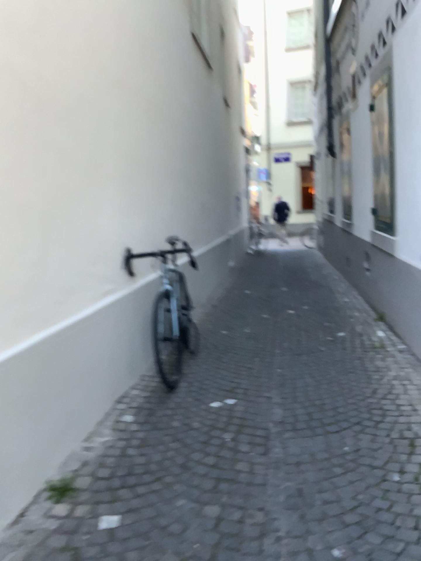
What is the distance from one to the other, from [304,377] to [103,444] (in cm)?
161

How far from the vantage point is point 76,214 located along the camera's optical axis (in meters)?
2.67

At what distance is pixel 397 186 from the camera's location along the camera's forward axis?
13.4ft

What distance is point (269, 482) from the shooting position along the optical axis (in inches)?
86.1

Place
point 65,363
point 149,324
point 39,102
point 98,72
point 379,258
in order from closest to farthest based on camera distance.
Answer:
point 39,102 < point 65,363 < point 98,72 < point 149,324 < point 379,258

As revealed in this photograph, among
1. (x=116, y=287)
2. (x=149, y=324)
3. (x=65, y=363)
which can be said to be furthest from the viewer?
(x=149, y=324)

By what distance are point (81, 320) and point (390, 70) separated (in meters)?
3.30

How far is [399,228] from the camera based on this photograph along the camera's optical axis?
4.08m

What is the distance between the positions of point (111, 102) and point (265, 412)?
2293 millimetres

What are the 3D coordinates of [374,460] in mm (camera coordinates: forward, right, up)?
(2299, 809, -909)

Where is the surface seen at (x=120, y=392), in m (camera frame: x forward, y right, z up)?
(3.17, -0.60, -0.79)

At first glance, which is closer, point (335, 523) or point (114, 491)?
point (335, 523)

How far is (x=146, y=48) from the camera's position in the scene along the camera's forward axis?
4.06 metres

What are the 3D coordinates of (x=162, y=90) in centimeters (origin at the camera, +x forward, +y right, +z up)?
(454, -46, 178)

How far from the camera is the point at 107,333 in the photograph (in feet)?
9.82

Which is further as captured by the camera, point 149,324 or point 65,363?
point 149,324

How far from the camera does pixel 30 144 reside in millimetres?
2180

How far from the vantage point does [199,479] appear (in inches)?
87.2

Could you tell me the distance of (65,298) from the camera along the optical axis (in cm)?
250

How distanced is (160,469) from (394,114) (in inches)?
133

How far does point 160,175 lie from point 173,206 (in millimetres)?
508

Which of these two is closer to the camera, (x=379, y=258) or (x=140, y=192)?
(x=140, y=192)

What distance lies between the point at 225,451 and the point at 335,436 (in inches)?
24.1
